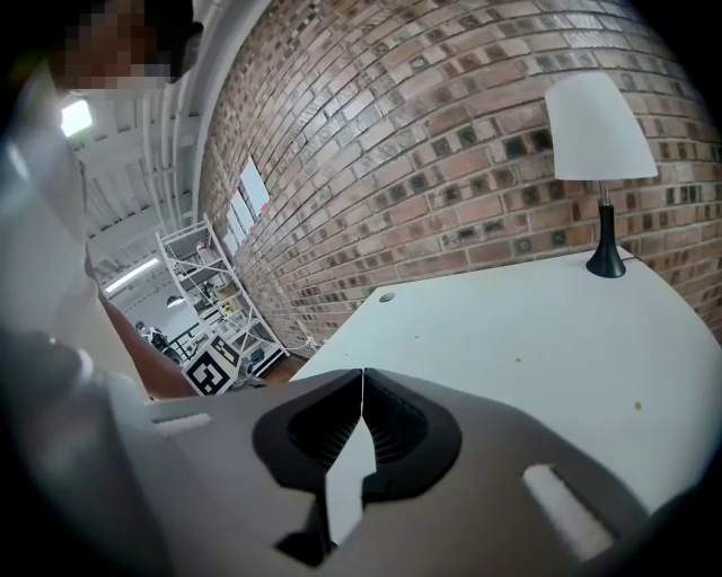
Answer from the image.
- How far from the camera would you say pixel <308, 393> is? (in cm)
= 7.0
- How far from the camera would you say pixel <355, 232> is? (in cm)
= 60.5
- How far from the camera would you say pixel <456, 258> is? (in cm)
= 45.8
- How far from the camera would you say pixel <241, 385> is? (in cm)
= 20.6
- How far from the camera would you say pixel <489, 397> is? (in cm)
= 15.8
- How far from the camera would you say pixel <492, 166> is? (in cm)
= 29.1
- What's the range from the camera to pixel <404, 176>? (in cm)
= 41.9
